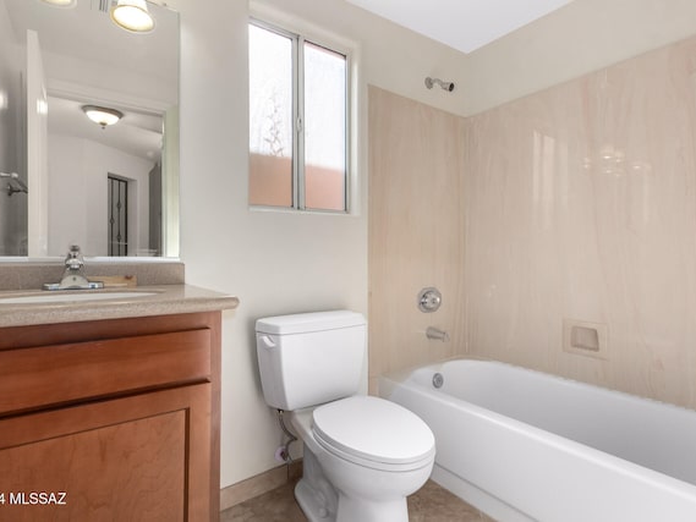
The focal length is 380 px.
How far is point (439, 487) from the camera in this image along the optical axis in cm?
174

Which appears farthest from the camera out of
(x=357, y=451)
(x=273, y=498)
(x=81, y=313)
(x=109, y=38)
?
(x=273, y=498)

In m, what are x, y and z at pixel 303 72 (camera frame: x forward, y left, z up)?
(1.96, 0.22, 0.97)

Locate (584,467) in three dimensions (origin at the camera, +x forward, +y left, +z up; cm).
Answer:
(121, -75, -66)

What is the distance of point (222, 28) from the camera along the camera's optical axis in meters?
1.61

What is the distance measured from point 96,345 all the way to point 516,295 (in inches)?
82.9

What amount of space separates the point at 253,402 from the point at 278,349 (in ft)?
1.17

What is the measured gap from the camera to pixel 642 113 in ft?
5.72

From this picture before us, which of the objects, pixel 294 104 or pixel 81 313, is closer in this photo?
pixel 81 313

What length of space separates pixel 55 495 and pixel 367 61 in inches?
84.2

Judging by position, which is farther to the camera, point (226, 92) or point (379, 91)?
point (379, 91)

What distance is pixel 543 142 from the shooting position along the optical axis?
2.12m

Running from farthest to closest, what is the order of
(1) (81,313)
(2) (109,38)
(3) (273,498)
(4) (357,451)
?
(3) (273,498) > (2) (109,38) > (4) (357,451) > (1) (81,313)

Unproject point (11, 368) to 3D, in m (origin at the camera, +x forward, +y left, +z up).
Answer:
(0.76, 0.66, -0.21)

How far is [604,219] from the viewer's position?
6.13ft

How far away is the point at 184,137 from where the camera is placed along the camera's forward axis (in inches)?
60.5

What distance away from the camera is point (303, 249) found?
1.85 metres

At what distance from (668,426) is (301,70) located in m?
2.27

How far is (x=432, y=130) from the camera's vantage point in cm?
234

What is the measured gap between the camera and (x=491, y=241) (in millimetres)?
2398

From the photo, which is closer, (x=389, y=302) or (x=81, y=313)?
(x=81, y=313)

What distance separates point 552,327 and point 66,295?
2.19m

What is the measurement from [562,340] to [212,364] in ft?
6.03
